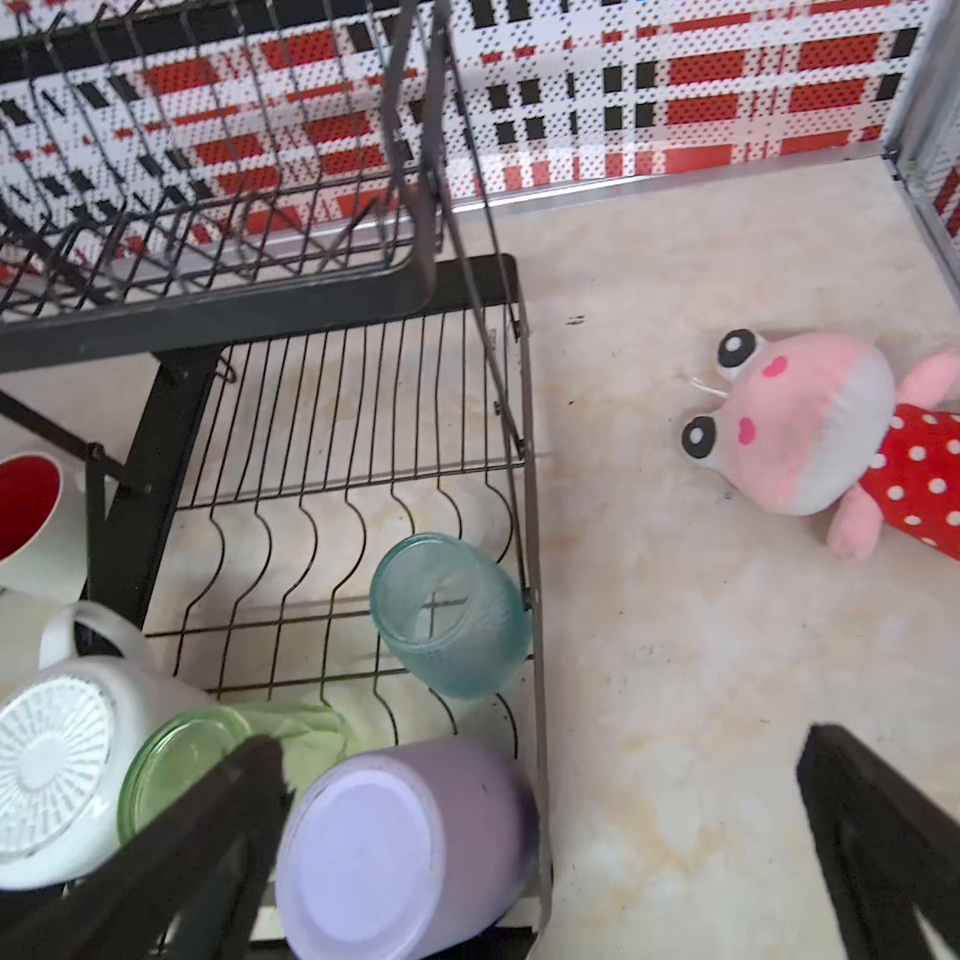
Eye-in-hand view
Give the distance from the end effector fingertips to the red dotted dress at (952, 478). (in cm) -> 32.0 cm.
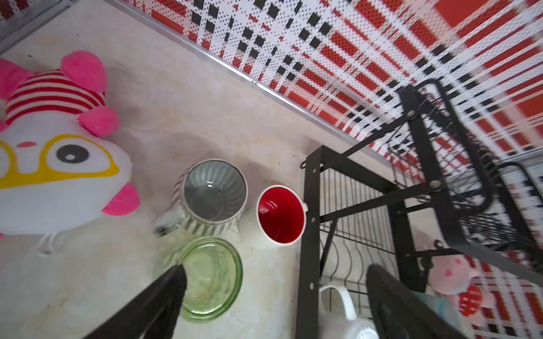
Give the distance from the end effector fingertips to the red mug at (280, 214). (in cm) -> 23.9 cm.
